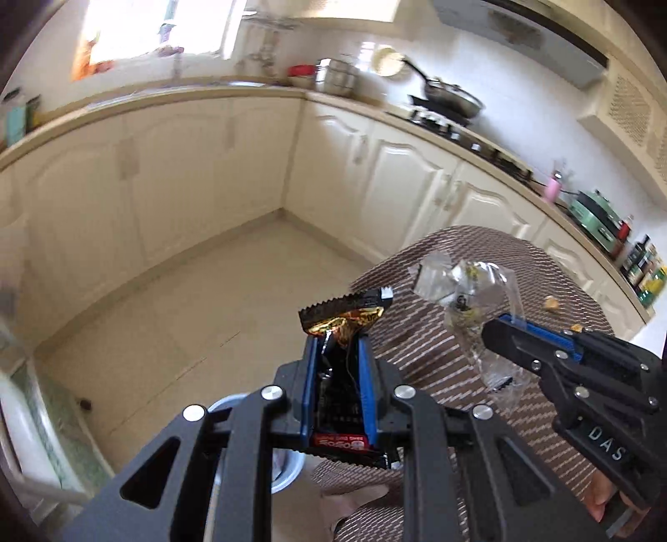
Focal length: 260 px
What's the camera depth reading for the surface at 467,226 (m)? Round it. Answer: 0.42m, roughly.
What's the camera depth reading for the surface at 468,211 (m)? Round it. Answer: 0.90m, roughly.
What's the camera depth reading for the surface at 252,252 (m)? Round it. Answer: 1.26m, roughly.
What's the camera depth reading for the surface at 270,293 (m)? Round it. Answer: 1.11m, roughly.
What's the camera depth reading for the surface at 229,185 (m)? Round it. Answer: 1.05m, roughly.
What's the camera depth reading for the surface at 158,116 (m)? Round it. Answer: 0.56m, roughly.
Please tell me the depth of the surface at 186,179 as seen from the camera. Use m. Round it. Answer: Its depth is about 0.83m.
how far the surface at 158,116 from the surface at 468,211
Use m. Round it. Answer: Approximately 1.19m.
